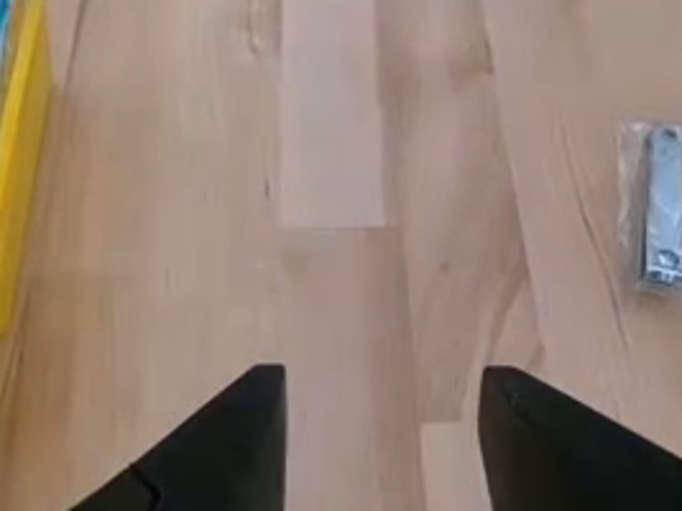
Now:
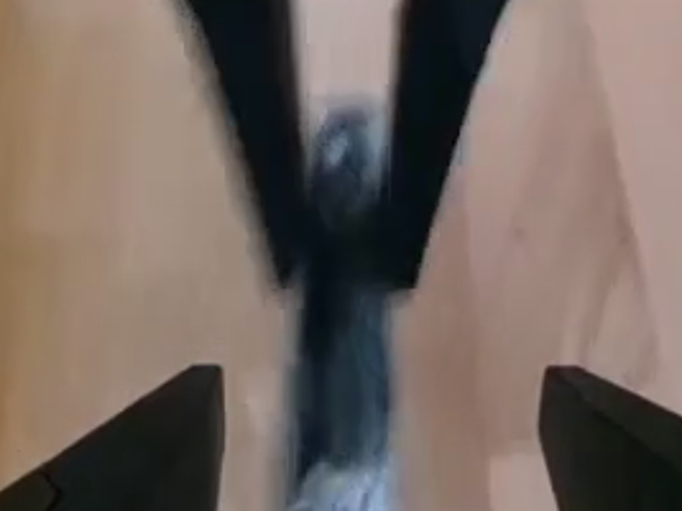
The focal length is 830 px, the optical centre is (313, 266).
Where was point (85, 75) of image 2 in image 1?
[122, 157]
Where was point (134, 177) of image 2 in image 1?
[161, 232]
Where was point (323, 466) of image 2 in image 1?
moved
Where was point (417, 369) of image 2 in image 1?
[369, 366]
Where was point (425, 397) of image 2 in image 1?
[375, 385]
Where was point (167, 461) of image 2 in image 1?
on the gripper
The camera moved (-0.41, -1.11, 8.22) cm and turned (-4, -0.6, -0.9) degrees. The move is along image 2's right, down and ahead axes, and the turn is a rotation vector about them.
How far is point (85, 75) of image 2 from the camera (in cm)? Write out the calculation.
Same point in image 1: (122, 157)
Lens distortion: small
Corrected for the turn = (122, 157) rotated by (4, 0.6, 0.9) degrees = (131, 95)
Shift in x = 131 - 85 = 46 px
Pixels from centre = 131 - 313 = -182 px
Depth = (focal length * move right - pixels from centre * move ahead) / shift = (830 * (-0.41) - (-182) * 8.22) / 46 = (-340.3 - (-1496.04)) / 46 = 1155.74 / 46 = 25.1 cm
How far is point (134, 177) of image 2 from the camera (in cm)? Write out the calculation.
Same point in image 1: (161, 232)
Lens distortion: small
Corrected for the turn = (161, 232) rotated by (4, 0.6, 0.9) degrees = (170, 171)
Shift in x = 170 - 134 = 36 px
Pixels from centre = 170 - 313 = -143 px
Depth = (focal length * move right - pixels from centre * move ahead) / shift = (830 * (-0.41) - (-143) * 8.22) / 36 = (-340.3 - (-1175.46)) / 36 = 835.16 / 36 = 23.2 cm
